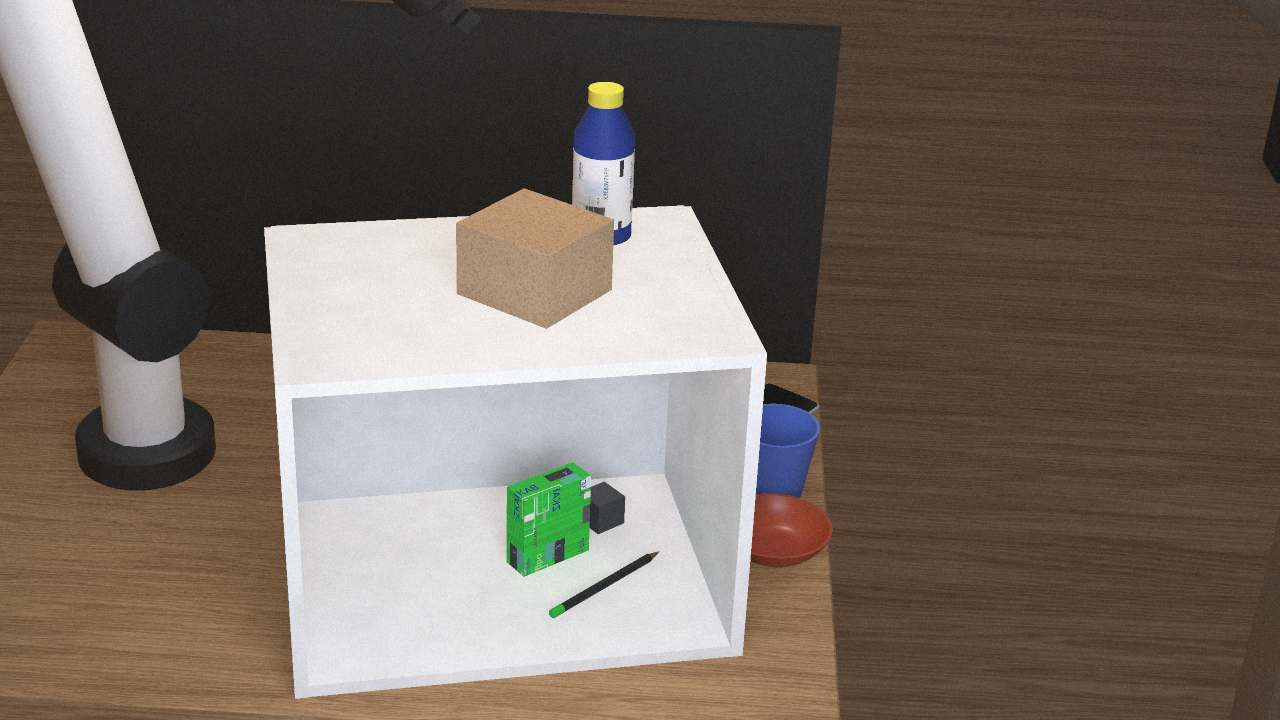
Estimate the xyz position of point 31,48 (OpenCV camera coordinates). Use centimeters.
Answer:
(-51.4, -26.3, 162.2)

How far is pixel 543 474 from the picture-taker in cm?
174.4

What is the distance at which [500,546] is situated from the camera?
1789mm

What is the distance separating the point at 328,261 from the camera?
5.390 feet

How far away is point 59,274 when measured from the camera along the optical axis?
1.819 m

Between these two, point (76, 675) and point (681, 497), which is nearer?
point (76, 675)

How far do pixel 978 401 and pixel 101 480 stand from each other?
2335mm

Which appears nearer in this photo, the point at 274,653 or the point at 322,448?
the point at 274,653

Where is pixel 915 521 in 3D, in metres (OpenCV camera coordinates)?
(0.500, 0.293, 3.482)

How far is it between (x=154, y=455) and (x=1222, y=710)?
1.892 meters

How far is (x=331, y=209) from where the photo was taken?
2332 millimetres

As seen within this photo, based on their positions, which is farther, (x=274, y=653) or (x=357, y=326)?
(x=274, y=653)

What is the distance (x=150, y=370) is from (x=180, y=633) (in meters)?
0.286

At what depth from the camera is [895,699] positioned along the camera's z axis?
3041mm

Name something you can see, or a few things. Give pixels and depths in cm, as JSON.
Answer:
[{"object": "box", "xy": [548, 518], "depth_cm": 173.5}, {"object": "cube", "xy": [606, 508], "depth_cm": 180.3}]

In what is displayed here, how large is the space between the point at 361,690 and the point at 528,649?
14.7cm

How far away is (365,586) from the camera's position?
1.727 m

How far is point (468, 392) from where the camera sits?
5.964ft
